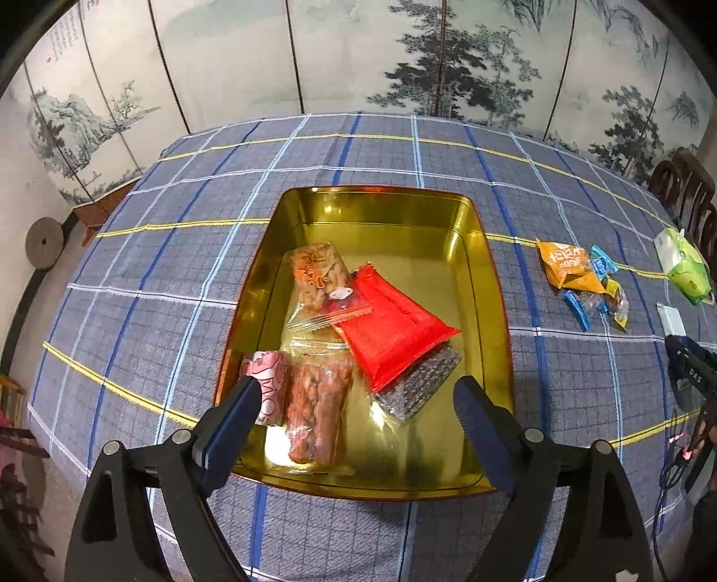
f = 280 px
Pixel 418,467 sits 16 centimeters from the camera.
From the look of it, pixel 243,132 is 44 centimeters from the camera.
The camera depth at pixel 263,501 is 15 centimeters.
The image puts pixel 139,294 at a depth of 24 centimeters.
Seen from the camera, pixel 463,107 lies further off than pixel 221,246 by about 47 centimeters.
The camera is separated from pixel 324,87 by 75 centimeters.
